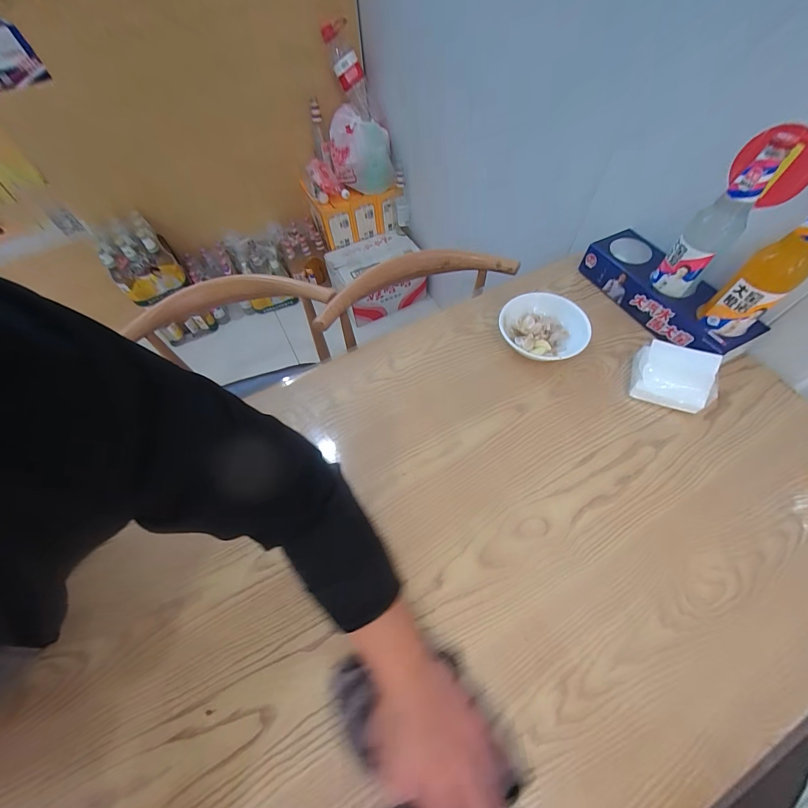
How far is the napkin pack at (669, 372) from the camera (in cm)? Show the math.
Opposite edges: (631, 367), (716, 388)
Real span: about 14.0 cm
Apparent span = sqrt((716 - 631)^2 + (388 - 367)^2) = 88 px
Focal length: about 350 px
Distance = focal length * real span / apparent span = 350 * 14.0 / 88 = 55.7 cm
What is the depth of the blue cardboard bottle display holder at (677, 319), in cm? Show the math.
Opposite edges: (589, 245), (739, 352)
Real span: about 33.6 cm
Apparent span = sqrt((739 - 589)^2 + (352 - 245)^2) = 184 px
Distance = focal length * real span / apparent span = 350 * 33.6 / 184 = 63.9 cm
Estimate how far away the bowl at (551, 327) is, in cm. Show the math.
Opposite edges: (498, 327), (592, 327)
Real span: about 16.7 cm
Apparent span = 592 - 498 = 94 px
Distance = focal length * real span / apparent span = 350 * 16.7 / 94 = 62.2 cm
